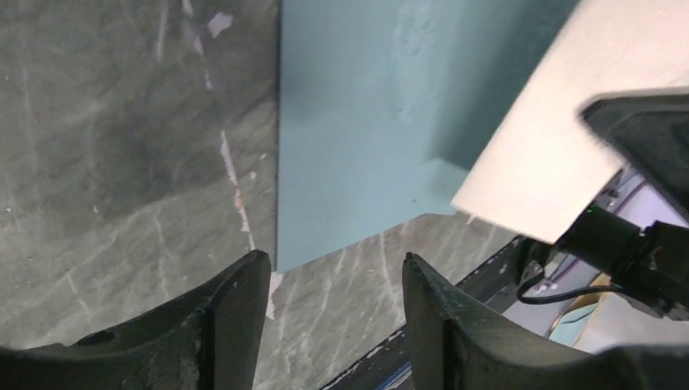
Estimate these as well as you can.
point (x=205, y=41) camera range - 5.6 in
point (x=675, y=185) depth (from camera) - 7.8 in
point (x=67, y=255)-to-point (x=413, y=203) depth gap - 4.7 in
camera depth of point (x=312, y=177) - 8.0 in
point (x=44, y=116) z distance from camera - 4.9 in
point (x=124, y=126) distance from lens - 5.5 in
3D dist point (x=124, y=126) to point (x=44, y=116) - 0.8 in
